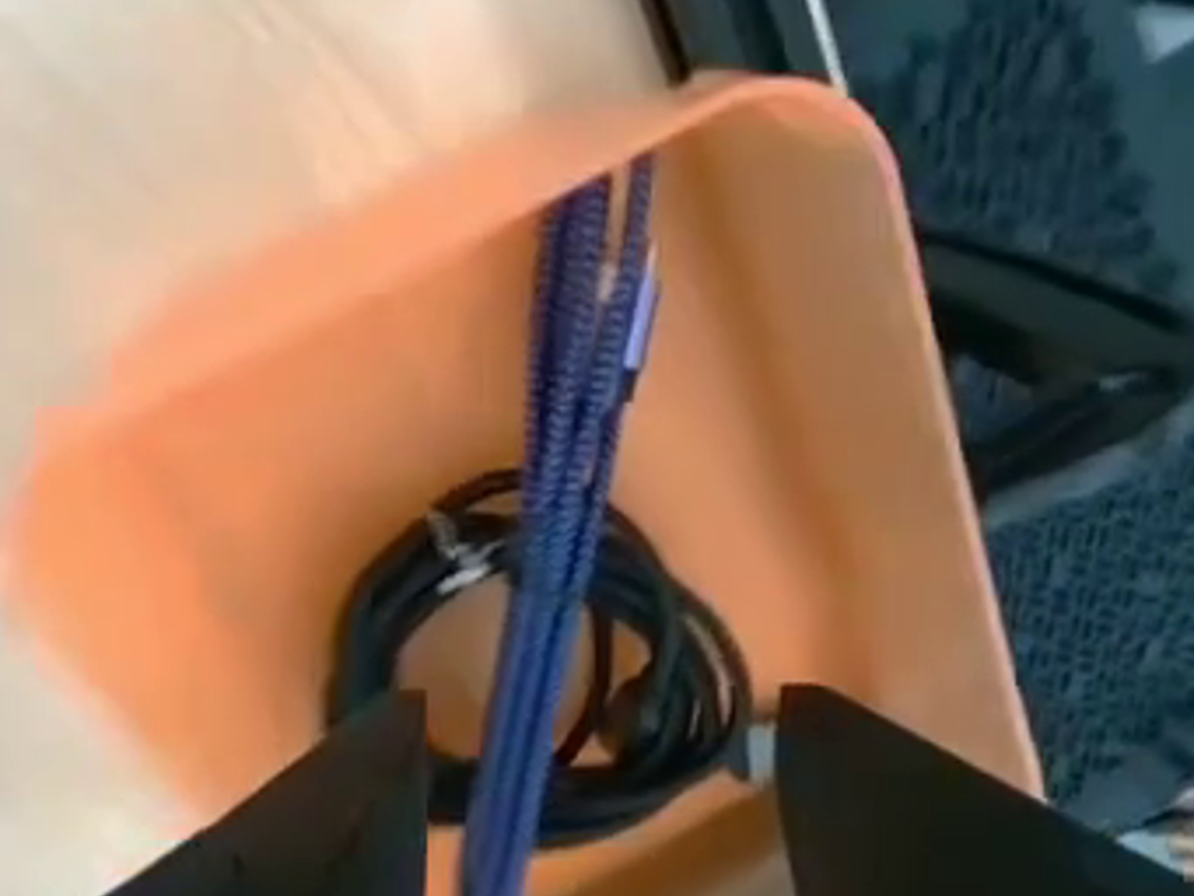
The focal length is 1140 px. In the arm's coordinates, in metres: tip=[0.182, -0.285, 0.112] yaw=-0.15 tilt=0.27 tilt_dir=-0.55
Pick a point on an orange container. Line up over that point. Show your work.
Orange container: pixel (309, 393)
Spot straight below the gripper: (403, 389)
Error right in the picture ≈ -0.015 m
Error up in the picture ≈ 0.000 m
Picture right, in the arm's axes = (cos(yaw), sin(yaw)) = (cos(-0.15), sin(-0.15)) = (0.989, -0.149)
Picture up, in the arm's axes = (-sin(yaw), cos(yaw)) = (0.149, 0.989)
Move = error right × picture right + error up × picture up = -0.015 × (0.989, -0.149) + 0.000 × (0.149, 0.989) = (-0.015, 0.002) m
Target = tip + move = (0.182, -0.285) + (-0.015, 0.002) = (0.167, -0.283) m
Distance to move = √((-0.015)² + 0.002²) = 0.015 m
Already lined up (within 0.02 m)? 0.015 < 0.02, so yes
